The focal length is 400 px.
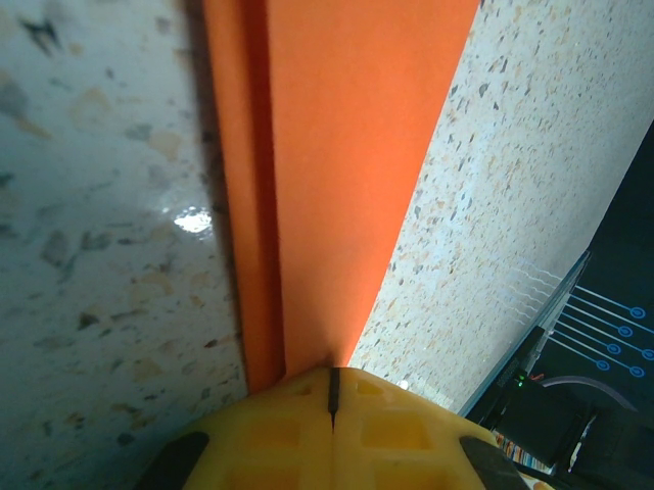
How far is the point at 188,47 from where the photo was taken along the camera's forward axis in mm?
40

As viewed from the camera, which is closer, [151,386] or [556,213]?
[151,386]

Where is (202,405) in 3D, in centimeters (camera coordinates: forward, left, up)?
(6.7, 2.1, -2.7)

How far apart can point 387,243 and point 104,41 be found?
0.216 feet

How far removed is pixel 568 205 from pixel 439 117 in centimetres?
21.9

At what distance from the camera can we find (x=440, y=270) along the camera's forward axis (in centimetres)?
12.6

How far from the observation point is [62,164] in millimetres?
36

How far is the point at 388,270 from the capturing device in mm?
98

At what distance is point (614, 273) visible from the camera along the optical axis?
1.895 ft

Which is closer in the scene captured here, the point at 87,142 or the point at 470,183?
the point at 87,142

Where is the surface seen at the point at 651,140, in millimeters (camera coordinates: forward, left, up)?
(499, -412, 132)

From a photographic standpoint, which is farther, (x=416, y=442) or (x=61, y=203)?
(x=416, y=442)

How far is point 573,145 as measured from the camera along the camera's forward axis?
0.194 m

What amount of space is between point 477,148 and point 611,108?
0.181 meters

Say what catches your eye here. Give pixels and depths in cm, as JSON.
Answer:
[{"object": "paper", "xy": [337, 174], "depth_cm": 6.5}]

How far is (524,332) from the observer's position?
1.254 feet

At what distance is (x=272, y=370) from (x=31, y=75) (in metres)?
0.059

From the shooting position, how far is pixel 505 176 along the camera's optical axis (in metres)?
0.133
